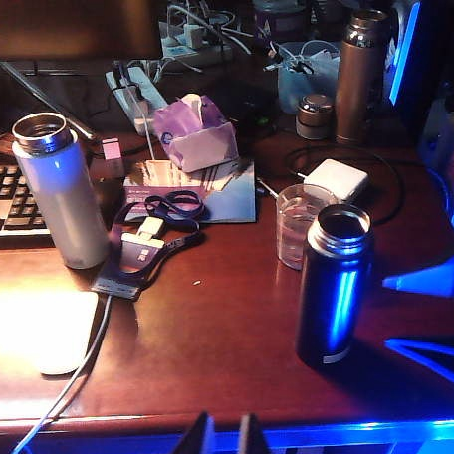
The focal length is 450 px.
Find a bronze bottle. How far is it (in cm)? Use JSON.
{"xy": [359, 62], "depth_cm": 73.8}
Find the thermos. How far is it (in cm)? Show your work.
Location: (334, 284)
Endpoints: (300, 283), (364, 289)
Span in pixels = sqrt((364 - 300)**2 + (289 - 283)**2) = 64 px
Actual span ~ 6.0 cm
Depth = focal length * actual span / span in pixels = 450 * 6.0 / 64 = 42.2 cm
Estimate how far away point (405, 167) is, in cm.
79.2
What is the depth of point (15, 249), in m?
0.633
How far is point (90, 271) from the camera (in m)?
0.607
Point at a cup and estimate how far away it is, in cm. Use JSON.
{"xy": [300, 225], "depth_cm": 56.3}
